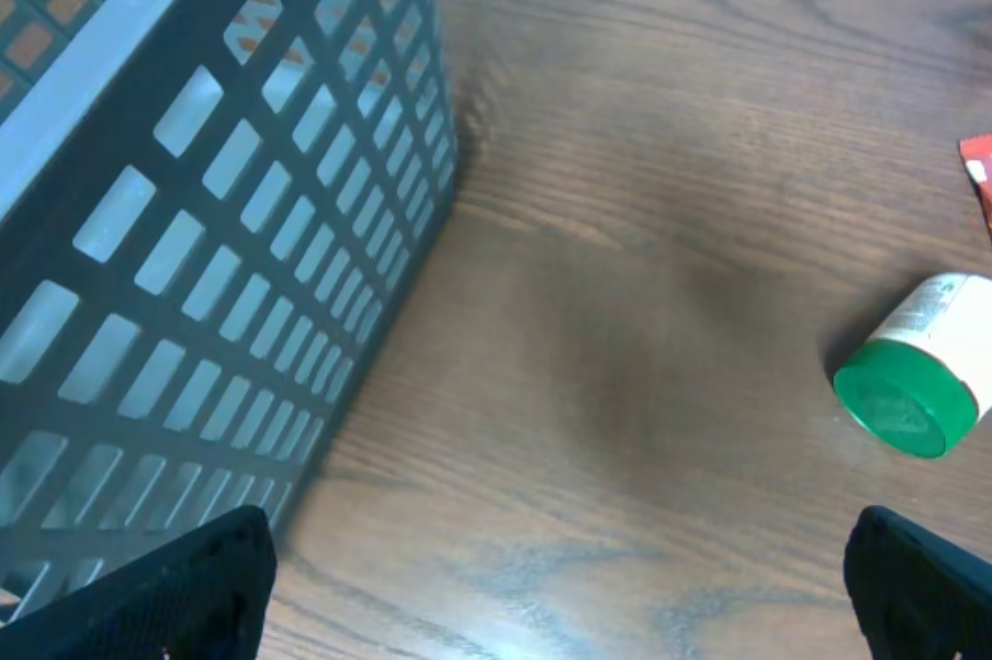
The forward offset of the green cap at pixel [899, 390] from the gripper's fingertips along the gripper's axis is 7.3 in.
Laterally, the green cap at pixel [899, 390] lies away from the gripper tips by 6.8 in right.
